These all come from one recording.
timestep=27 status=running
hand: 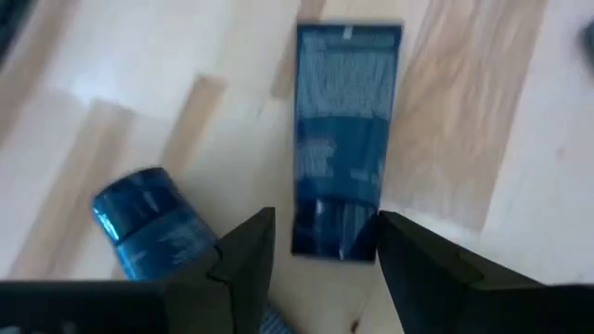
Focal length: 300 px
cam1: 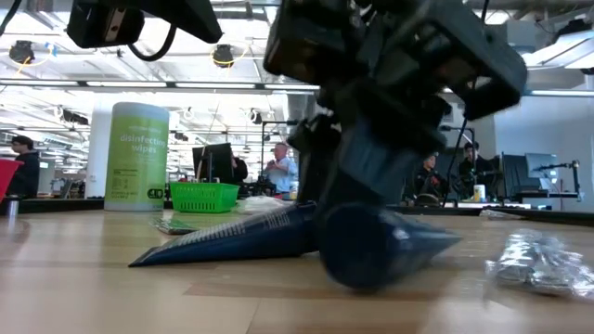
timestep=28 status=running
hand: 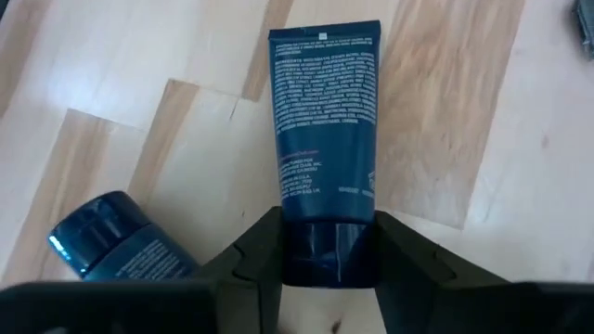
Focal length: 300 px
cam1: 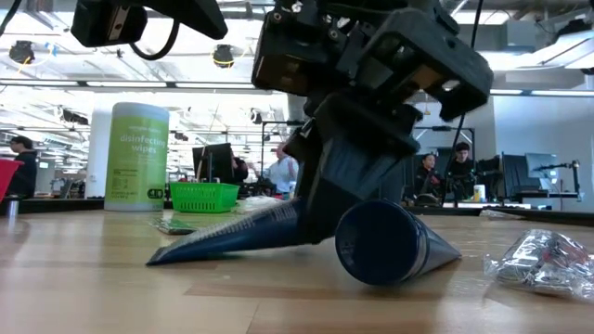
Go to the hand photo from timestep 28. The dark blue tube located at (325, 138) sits 9.7 cm from the camera.
